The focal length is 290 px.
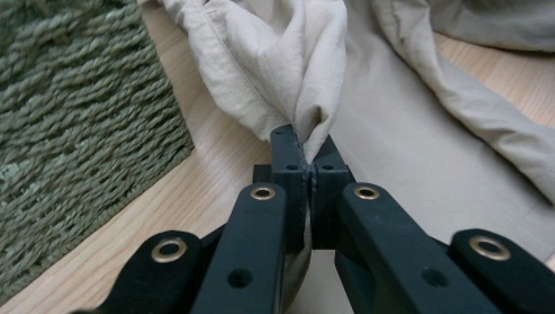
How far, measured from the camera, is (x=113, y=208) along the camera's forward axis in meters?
0.169

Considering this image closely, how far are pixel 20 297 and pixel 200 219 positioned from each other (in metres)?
0.099

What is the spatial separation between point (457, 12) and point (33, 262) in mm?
352

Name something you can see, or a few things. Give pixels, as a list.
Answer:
- fabric [288,67]

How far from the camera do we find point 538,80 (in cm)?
22.2

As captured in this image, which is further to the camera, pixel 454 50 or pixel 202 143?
pixel 454 50

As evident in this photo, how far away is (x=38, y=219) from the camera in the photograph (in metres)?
0.135

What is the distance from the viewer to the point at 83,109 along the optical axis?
0.408 feet

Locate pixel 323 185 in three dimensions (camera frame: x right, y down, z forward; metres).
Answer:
(0.014, 0.008, 0.087)

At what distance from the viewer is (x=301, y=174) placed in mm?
86

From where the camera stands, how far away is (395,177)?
18.3 cm

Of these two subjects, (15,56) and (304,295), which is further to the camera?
(304,295)

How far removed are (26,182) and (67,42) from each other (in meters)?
0.064

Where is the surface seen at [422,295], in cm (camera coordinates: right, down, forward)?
(2.4, 2.3, 4.7)

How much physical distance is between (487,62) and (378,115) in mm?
118

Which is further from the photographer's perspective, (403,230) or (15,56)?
(15,56)

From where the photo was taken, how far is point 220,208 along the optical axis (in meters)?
0.172

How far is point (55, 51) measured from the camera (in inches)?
4.14
